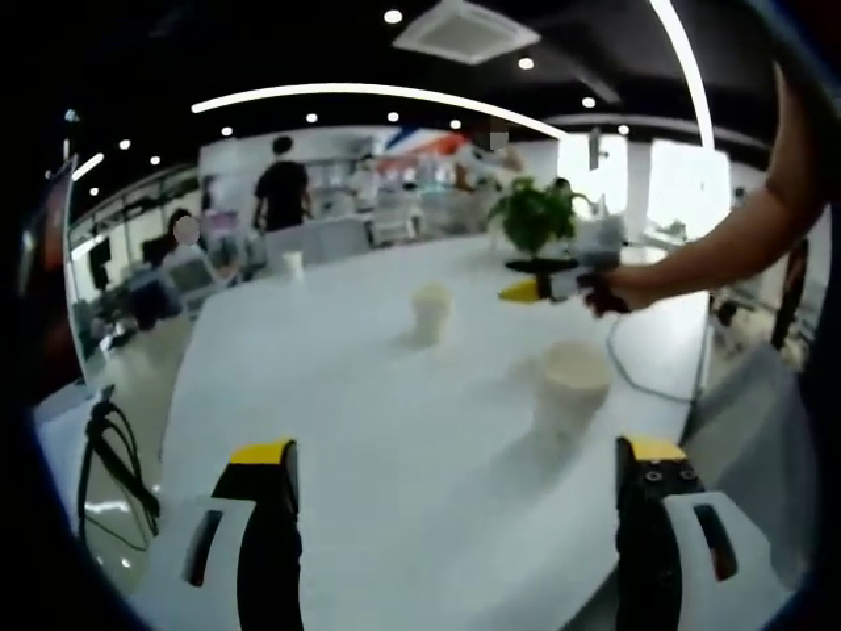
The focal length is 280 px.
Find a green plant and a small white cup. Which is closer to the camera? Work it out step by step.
Green plant: pixel (539, 216), depth ≈ 81.4 cm
Small white cup: pixel (434, 299), depth ≈ 49.1 cm
Comparison: 49.1 < 81.4
Closer to the camera: small white cup
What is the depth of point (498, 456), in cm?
28.4
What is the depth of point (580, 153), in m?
5.073
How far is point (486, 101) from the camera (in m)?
4.678
